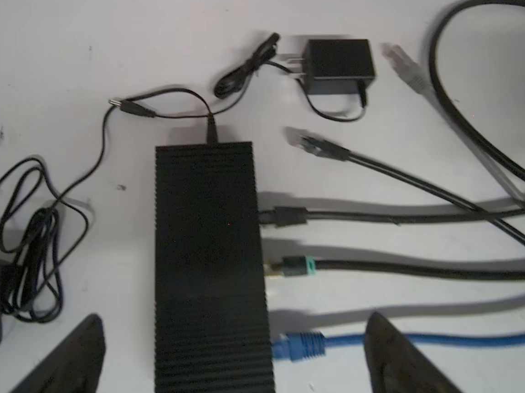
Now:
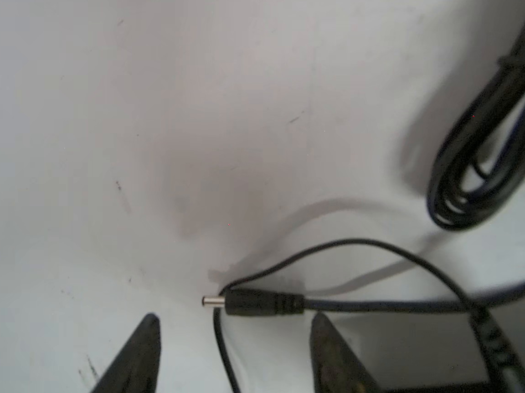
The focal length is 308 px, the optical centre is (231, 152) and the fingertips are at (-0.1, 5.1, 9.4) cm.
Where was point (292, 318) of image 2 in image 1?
[148, 119]
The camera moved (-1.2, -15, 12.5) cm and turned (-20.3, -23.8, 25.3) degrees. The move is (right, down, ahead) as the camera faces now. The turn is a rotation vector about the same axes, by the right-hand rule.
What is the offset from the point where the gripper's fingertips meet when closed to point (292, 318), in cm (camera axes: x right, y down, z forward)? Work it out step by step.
Match in image 1: (148, 119)
Lens distortion: small
With the camera's turn undone = (148, 119) rotated by (20.3, 23.8, -25.3) degrees = (242, 18)
Parallax in y = 18 - 318 = -300 px
Pixels from centre = 18 - 152 = -134 px
Depth = (focal length * move down - pixels from centre * move ahead) / parallax = (308 * (-15) - (-134) * 12.5) / (-300) = (-4620 - (-1675)) / (-300) = -2945 / (-300) = 9.8 cm
Right of the camera: about 1.9 cm
Down from the camera: about 5.0 cm
From the fingertips = (right, down, depth) - fingertips = (1.9, 5.0, 9.8) - (-0.1, 5.1, 9.4) = (2.0, -0.1, 0.4) cm
Between the fingers? maybe
